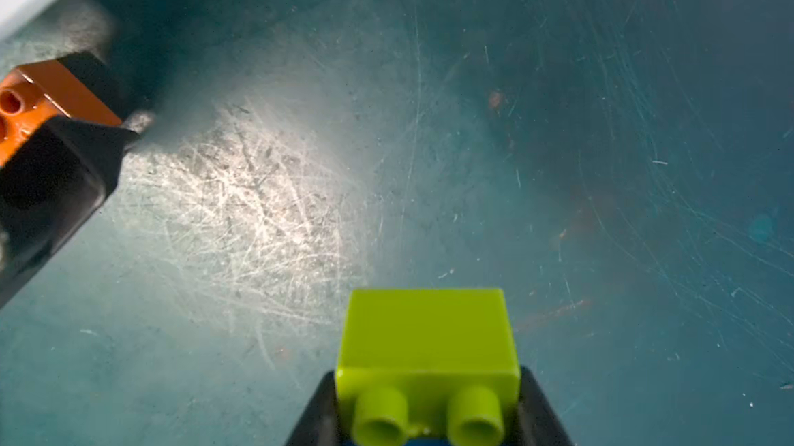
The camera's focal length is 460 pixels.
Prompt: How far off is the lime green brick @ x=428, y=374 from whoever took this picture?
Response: About 3.1 inches

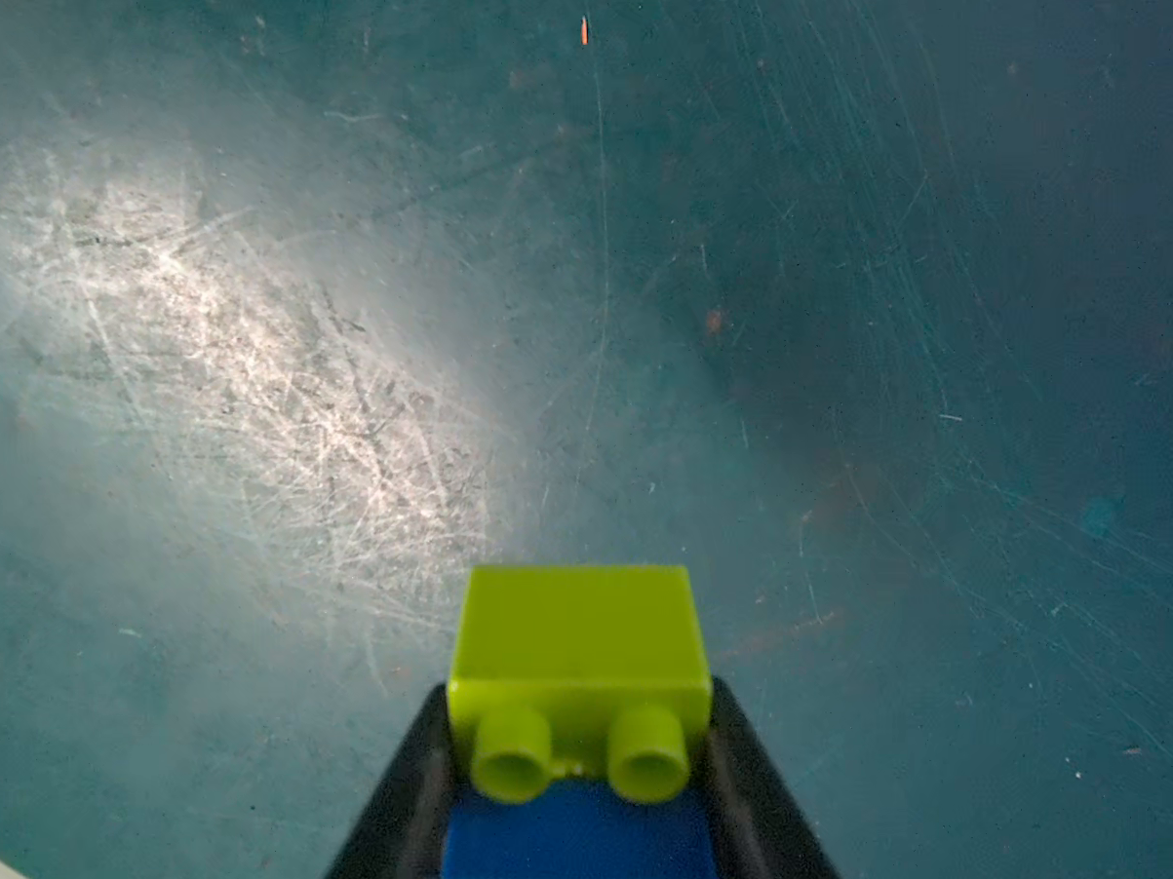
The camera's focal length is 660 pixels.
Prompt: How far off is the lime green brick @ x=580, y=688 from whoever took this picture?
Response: About 3.1 inches

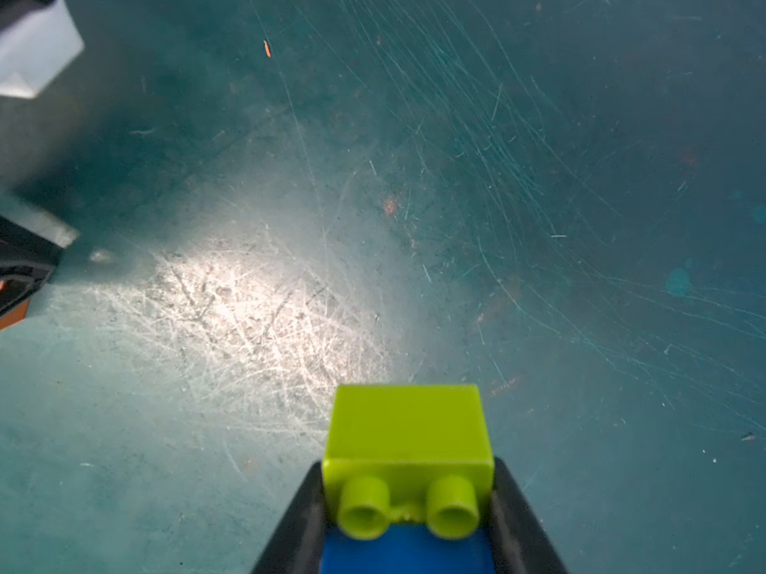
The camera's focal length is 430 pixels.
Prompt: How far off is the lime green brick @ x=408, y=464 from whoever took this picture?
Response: About 3.1 inches

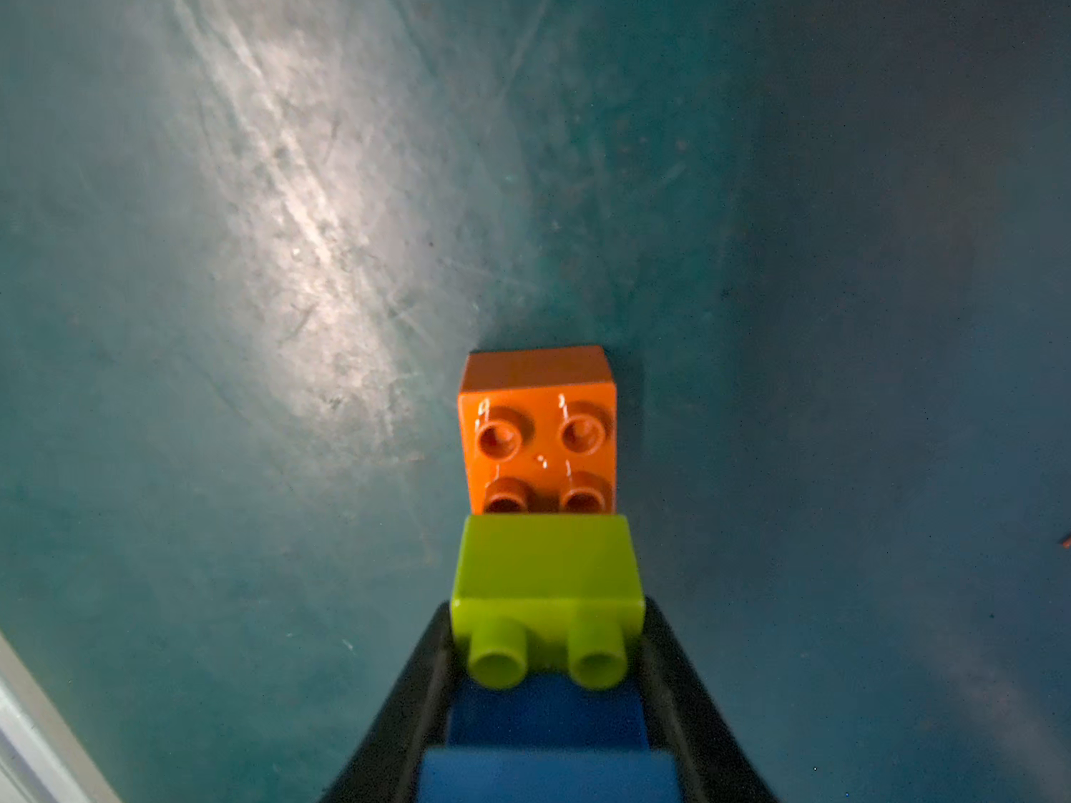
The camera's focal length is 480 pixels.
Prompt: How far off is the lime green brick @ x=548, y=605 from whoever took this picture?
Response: About 3.1 inches

